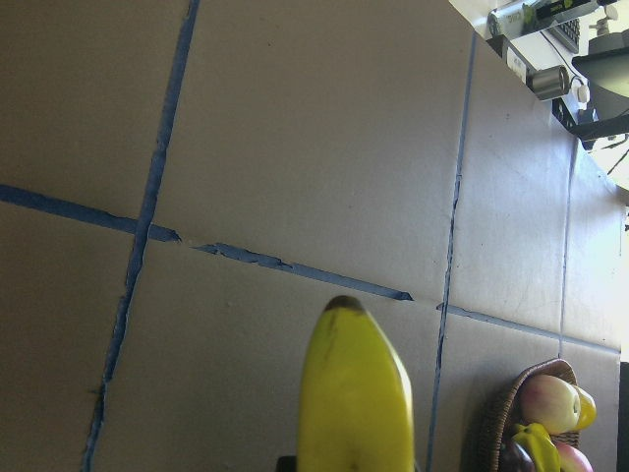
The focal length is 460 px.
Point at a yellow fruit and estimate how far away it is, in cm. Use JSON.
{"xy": [355, 398], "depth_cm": 11.8}
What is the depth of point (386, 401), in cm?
12.0
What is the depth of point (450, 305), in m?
0.587
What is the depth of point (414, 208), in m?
0.539
